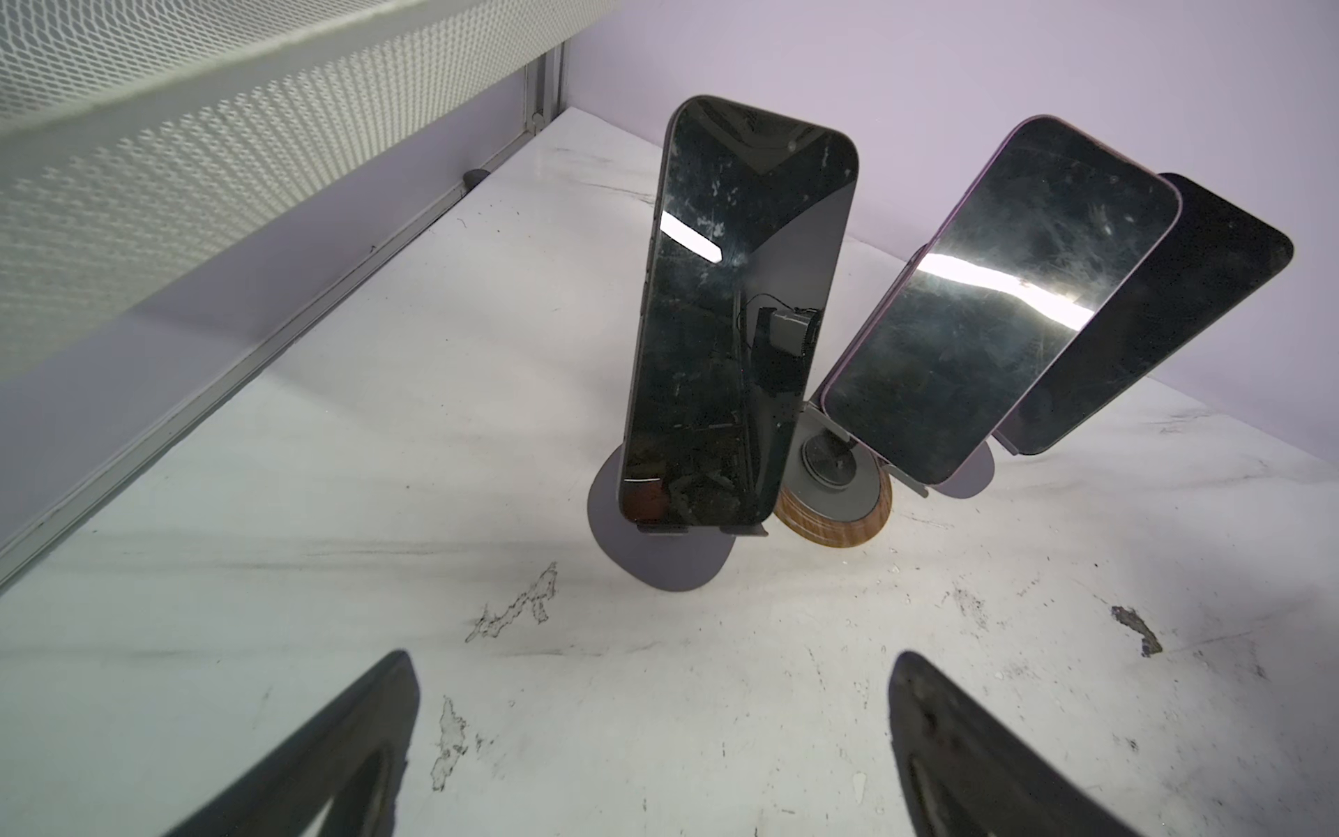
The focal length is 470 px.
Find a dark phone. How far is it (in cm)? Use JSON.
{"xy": [1062, 216], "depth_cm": 19.7}
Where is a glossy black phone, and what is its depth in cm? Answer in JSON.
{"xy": [755, 169], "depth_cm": 15.9}
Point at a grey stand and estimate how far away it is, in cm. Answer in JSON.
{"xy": [676, 562], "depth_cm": 24.6}
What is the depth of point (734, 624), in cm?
23.7
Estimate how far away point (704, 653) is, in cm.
22.6
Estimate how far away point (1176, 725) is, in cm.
26.5
